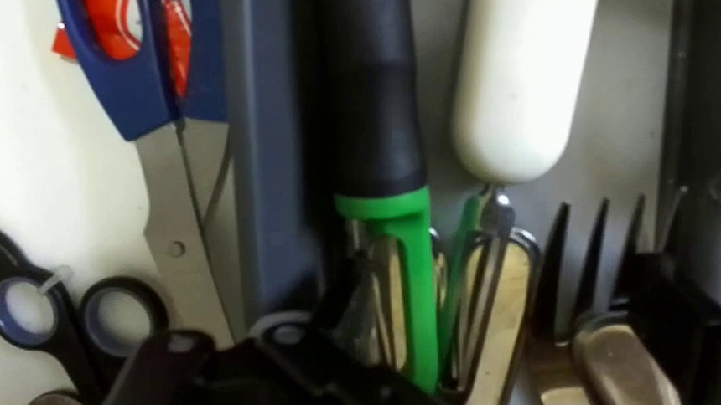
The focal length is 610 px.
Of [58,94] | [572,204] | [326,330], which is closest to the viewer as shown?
[326,330]

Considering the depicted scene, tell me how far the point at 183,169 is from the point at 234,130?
5.0 cm

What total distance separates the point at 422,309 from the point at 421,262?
1.2cm

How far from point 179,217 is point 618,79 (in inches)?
5.09

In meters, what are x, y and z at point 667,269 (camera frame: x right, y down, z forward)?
(0.074, 0.016, 0.145)

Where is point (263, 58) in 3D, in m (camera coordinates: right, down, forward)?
(-0.021, -0.031, 0.133)

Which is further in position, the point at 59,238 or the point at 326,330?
the point at 59,238

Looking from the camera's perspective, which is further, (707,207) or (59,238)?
(59,238)

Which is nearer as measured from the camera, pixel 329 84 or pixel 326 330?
pixel 326 330

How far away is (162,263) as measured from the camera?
0.610 ft

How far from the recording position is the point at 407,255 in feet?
0.489

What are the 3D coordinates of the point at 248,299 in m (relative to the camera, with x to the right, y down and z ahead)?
(-0.026, 0.023, 0.145)

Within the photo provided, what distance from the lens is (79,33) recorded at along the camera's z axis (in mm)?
175

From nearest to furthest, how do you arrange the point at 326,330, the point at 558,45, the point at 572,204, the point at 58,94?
the point at 326,330, the point at 558,45, the point at 572,204, the point at 58,94

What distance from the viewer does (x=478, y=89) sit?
5.80 inches

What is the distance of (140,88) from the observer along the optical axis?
0.175 meters

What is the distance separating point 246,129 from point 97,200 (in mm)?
89

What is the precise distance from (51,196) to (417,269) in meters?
0.126

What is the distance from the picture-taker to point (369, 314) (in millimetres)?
128

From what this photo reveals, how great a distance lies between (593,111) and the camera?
6.58 inches

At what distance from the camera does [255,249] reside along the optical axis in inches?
5.55

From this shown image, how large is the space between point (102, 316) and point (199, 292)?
0.145 ft

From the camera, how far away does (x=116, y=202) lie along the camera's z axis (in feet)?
0.649
